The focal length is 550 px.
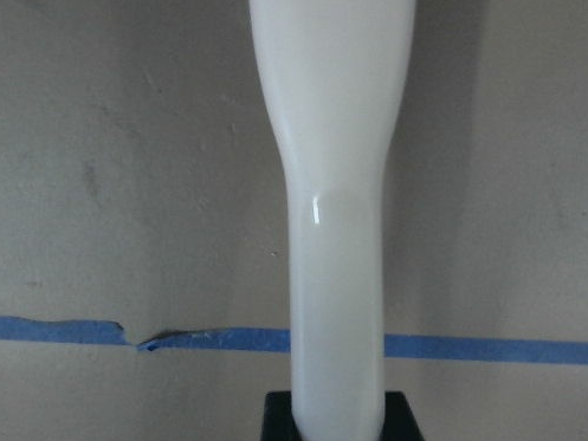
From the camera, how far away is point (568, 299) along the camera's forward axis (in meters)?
0.205

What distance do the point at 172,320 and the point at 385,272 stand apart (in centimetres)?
8.1

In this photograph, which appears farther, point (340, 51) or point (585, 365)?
point (585, 365)

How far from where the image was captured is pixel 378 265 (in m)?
0.138

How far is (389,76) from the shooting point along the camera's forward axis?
13.8cm

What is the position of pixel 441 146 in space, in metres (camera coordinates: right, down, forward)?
(0.050, -0.025, 0.186)

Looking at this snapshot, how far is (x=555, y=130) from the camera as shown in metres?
0.185

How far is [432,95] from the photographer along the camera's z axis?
7.12 inches

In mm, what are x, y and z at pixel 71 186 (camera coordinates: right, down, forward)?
(-76, -12, 188)

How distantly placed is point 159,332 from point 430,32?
14.2cm

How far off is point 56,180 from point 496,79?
5.94 inches

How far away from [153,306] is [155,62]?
0.286 ft

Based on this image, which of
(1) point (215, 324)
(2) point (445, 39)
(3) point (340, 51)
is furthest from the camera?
(1) point (215, 324)

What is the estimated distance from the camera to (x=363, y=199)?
136mm

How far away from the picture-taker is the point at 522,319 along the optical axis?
0.207m

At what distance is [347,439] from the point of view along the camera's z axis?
135 mm

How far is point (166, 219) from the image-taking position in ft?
0.631

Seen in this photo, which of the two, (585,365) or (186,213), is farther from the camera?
(585,365)

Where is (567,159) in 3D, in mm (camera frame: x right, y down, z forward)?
(94, -21, 188)

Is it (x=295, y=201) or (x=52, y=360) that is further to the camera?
(x=52, y=360)

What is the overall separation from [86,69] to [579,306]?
7.62 inches

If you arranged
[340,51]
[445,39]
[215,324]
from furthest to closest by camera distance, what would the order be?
[215,324], [445,39], [340,51]

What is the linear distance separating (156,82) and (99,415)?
13.2 centimetres
